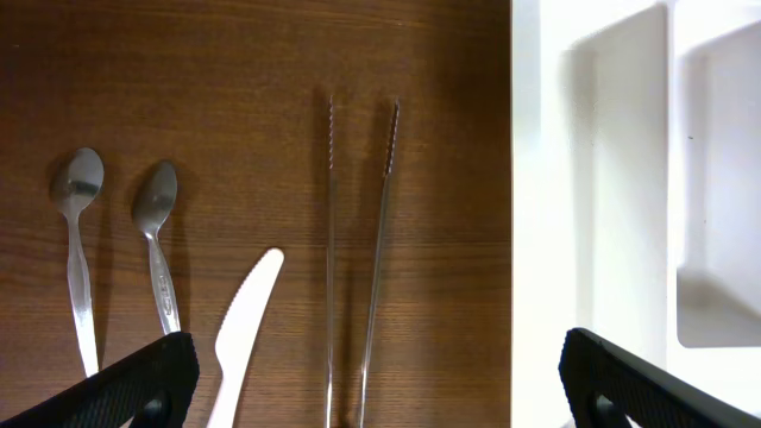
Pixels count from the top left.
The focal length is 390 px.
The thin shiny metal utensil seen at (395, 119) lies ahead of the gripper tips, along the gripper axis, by 18 cm.
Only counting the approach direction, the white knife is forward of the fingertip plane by 11 cm.
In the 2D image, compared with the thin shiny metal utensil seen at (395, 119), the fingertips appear lower.
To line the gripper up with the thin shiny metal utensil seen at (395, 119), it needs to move 1 cm right.
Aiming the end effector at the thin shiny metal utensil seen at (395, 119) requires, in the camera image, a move up.
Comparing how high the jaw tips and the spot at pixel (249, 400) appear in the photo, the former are higher.
